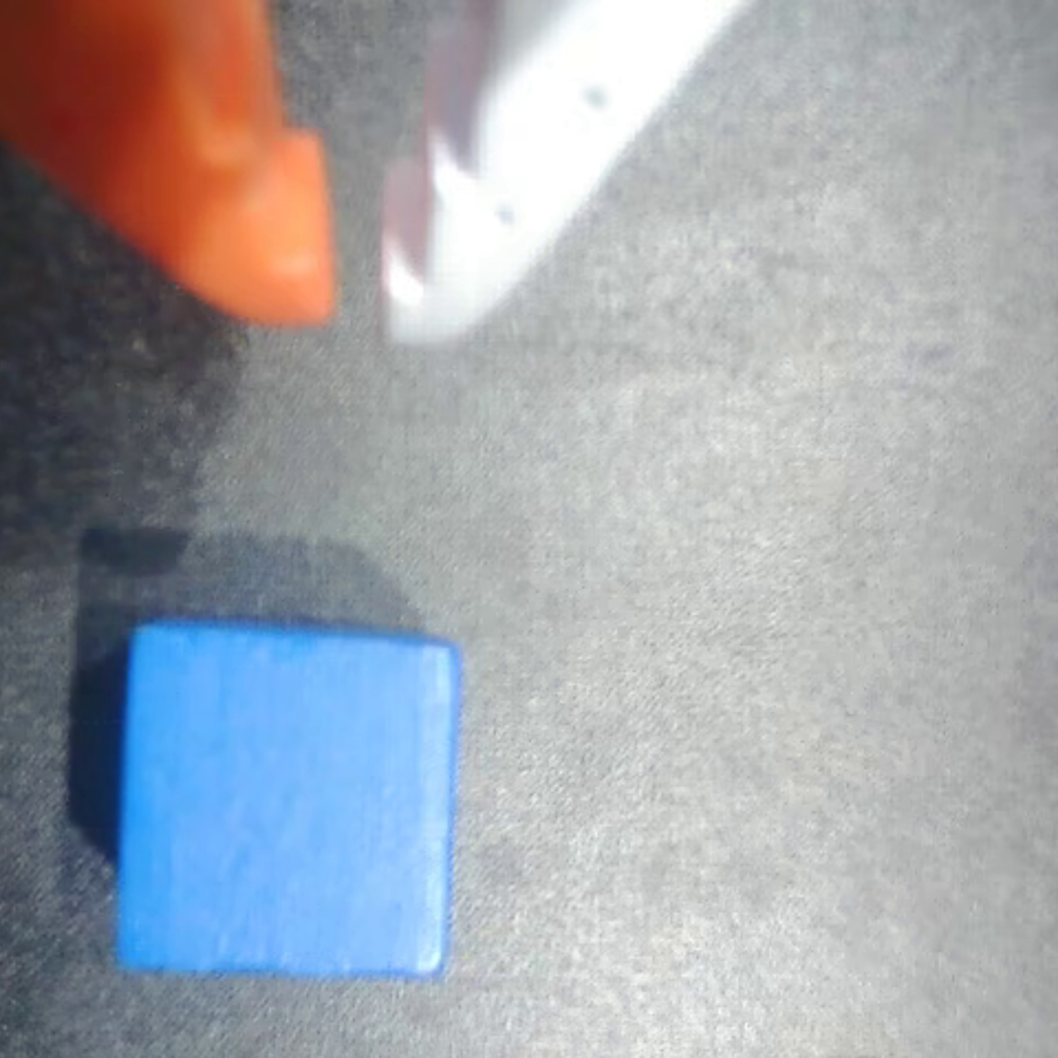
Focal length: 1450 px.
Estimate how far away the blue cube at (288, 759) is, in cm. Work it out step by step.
Real size ≈ 3.1 cm
Edge pixels: (280, 976), (294, 624)
Size in the image = √((294 - 280)² + (976 - 624)²) = 352 px
Depth = focal length · real size / size in the image = 1450 · 3.1 / 352 = 12.8 cm
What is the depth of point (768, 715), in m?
0.160
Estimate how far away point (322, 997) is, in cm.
15.1
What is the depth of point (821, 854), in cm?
15.8
